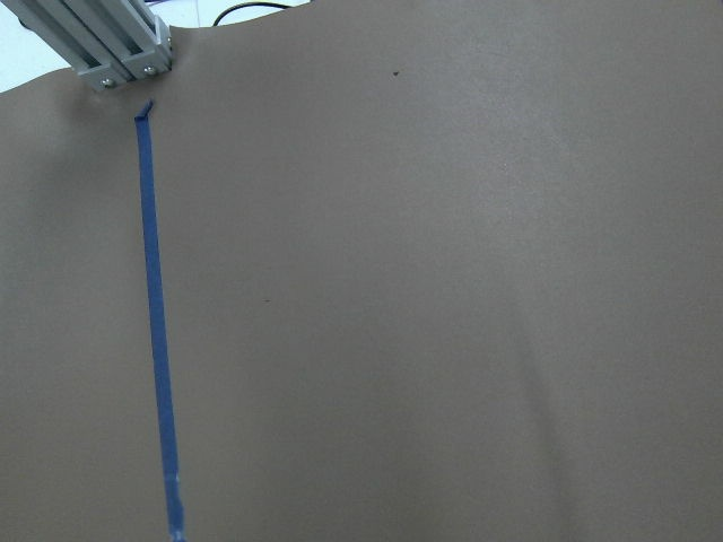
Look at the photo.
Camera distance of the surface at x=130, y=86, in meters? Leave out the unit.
0.390

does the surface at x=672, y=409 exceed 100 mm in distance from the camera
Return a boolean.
true

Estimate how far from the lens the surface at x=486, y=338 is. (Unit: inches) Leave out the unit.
11.9

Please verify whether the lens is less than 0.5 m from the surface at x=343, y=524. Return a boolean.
true

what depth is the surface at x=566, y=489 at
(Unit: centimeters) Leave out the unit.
27.5

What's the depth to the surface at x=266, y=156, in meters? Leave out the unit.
0.358

